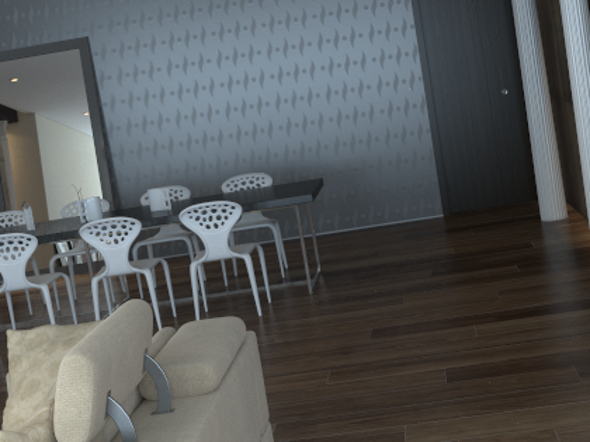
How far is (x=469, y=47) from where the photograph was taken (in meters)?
12.0

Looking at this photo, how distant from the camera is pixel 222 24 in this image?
39.7 feet

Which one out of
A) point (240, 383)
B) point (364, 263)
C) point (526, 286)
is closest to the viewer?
point (240, 383)

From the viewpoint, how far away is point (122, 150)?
486 inches

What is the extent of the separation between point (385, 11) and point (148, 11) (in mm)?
2311

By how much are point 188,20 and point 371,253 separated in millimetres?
3225

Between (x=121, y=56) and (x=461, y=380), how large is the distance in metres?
7.14

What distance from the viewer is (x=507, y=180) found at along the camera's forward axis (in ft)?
39.9

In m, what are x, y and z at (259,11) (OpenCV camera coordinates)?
(-0.35, -2.03, 12.06)

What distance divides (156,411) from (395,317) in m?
3.94

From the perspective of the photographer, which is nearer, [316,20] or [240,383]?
[240,383]

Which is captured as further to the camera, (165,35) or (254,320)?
(165,35)

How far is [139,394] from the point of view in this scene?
4097 millimetres

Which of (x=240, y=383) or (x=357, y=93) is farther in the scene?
(x=357, y=93)

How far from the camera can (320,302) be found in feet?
28.3

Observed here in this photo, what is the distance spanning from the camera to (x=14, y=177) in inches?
486

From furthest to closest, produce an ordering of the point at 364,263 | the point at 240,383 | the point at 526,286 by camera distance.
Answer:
the point at 364,263, the point at 526,286, the point at 240,383

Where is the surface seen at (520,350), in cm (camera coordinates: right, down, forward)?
(115, 66, 639)

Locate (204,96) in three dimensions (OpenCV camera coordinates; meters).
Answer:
(-0.89, -1.23, 12.20)

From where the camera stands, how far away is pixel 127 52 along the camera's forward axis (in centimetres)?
1222

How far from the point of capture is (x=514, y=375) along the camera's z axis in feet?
19.4

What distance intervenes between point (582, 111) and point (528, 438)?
10.6ft

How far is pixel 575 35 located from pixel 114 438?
485 centimetres
